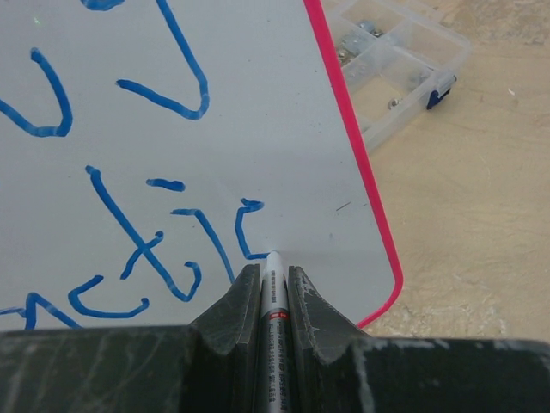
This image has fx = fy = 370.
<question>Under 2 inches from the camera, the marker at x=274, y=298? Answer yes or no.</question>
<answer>no</answer>
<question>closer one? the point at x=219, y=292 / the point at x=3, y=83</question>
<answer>the point at x=3, y=83</answer>
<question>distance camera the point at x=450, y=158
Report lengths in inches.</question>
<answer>12.3 inches</answer>
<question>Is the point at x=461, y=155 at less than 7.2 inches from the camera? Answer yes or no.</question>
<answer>no</answer>
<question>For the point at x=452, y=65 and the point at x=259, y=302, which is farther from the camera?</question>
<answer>the point at x=452, y=65</answer>
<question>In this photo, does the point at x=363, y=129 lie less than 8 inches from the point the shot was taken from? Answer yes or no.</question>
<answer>no</answer>
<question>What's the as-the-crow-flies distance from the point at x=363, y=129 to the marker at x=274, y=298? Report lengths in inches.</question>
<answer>10.0 inches</answer>
